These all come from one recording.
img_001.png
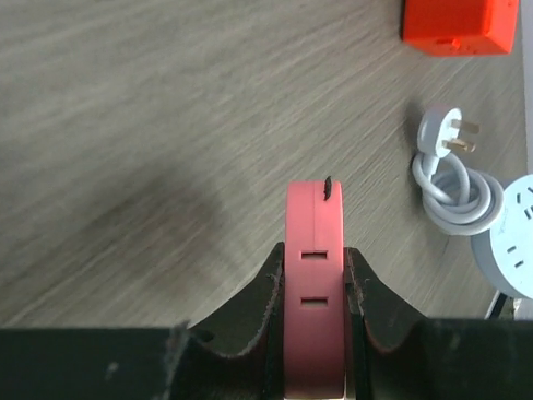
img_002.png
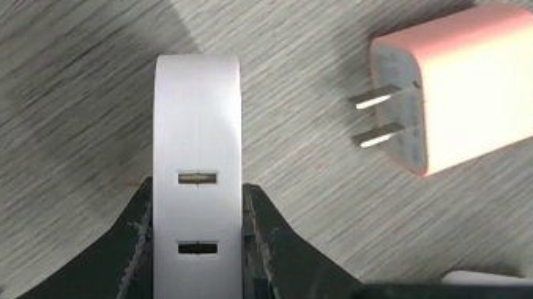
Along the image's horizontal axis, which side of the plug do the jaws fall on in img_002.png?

left

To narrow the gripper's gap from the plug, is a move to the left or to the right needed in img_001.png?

right

